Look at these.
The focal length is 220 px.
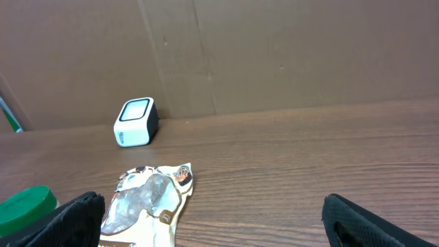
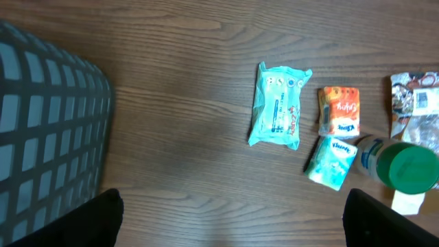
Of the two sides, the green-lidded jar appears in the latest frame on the right.
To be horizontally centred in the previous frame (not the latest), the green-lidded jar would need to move right.
